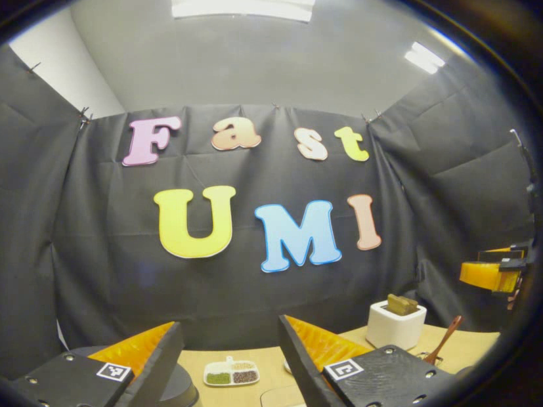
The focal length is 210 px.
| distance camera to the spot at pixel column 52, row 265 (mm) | 486 |
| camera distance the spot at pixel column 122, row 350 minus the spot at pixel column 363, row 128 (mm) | -1282 |
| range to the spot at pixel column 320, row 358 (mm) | 82 |
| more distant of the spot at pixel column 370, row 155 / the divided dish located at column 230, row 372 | spot at pixel column 370, row 155 |
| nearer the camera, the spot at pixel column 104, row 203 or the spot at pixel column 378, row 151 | spot at pixel column 104, row 203 |
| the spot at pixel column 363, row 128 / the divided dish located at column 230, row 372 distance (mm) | 1710 |
